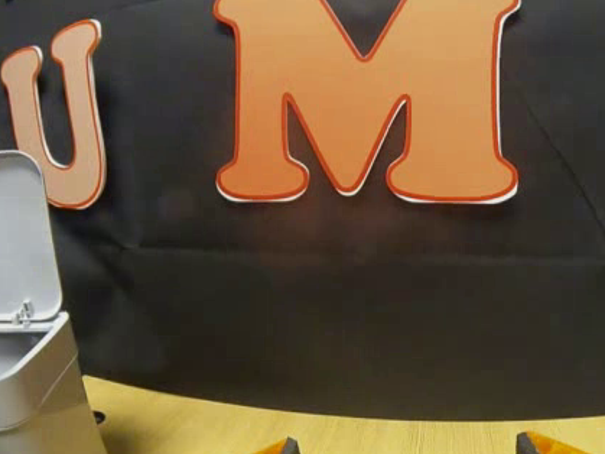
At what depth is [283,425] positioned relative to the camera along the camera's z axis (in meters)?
0.63

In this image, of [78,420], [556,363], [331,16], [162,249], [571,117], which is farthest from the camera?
[162,249]

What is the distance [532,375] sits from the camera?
0.54m

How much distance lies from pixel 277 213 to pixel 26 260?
304 mm

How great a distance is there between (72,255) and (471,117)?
2.036ft

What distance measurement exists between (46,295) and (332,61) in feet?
1.39

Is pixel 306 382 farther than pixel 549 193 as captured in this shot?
Yes

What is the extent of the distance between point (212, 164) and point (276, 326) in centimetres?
25.5

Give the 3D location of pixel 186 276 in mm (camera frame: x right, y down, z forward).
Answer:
(-163, 77, 629)

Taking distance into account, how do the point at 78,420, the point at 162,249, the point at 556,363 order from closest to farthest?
the point at 78,420, the point at 556,363, the point at 162,249

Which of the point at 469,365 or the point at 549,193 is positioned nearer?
the point at 549,193

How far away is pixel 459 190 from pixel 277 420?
46.1 centimetres

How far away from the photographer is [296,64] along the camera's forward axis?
1.651 ft

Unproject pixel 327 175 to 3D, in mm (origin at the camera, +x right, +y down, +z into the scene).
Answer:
(27, -67, 531)

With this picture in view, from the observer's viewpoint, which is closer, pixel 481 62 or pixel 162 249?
pixel 481 62

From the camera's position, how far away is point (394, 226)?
529mm

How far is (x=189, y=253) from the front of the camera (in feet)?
2.02

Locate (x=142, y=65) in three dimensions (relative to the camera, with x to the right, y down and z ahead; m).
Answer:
(-0.227, -0.246, 0.571)

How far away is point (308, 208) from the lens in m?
0.55

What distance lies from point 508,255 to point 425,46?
0.29 m

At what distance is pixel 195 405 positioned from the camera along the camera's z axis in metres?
0.69

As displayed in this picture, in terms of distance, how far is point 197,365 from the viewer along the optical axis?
2.219 feet

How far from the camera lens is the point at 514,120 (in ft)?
1.51
